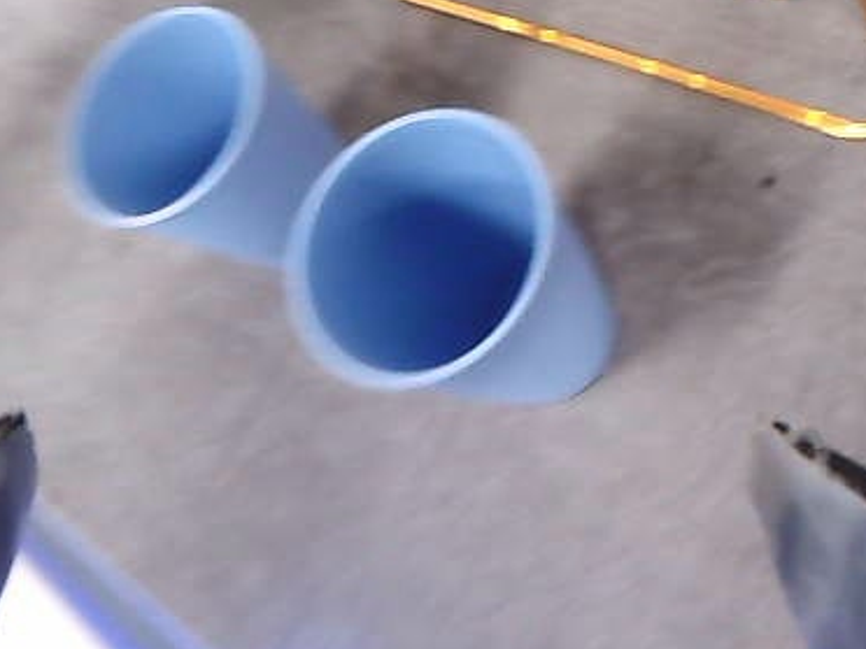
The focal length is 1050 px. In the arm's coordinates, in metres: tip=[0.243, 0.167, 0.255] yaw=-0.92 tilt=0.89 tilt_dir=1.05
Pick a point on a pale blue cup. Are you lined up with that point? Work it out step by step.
Pale blue cup: at (436, 268)
Going straight down, the gripper lands at: (738, 615)
Error right in the image ≈ -0.084 m
Error up in the image ≈ 0.117 m
Image right, in the arm's axes = (cos(yaw), sin(yaw)) = (cos(-0.92), sin(-0.92)) = (0.606, -0.796)
Image up, in the arm's axes = (-sin(yaw), cos(yaw)) = (0.796, 0.606)
Move = error right · image right + error up · image up = -0.084 · (0.606, -0.796) + 0.117 · (0.796, 0.606) = (0.042, 0.138) m
New position = tip + move = (0.243, 0.167) + (0.042, 0.138) = (0.285, 0.305) m
Distance to move = √(0.042² + 0.138²) = 0.144 m
Lined up (within 0.02 m)? 0.144 ≥ 0.02, so no
